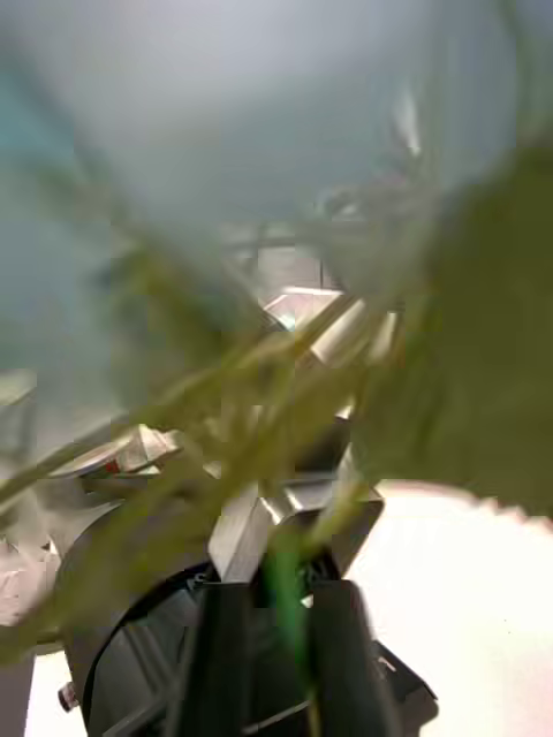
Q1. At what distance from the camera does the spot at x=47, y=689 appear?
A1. The camera is 0.475 meters from the spot at x=47, y=689.

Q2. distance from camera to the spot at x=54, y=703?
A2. Roughly 0.454 meters.

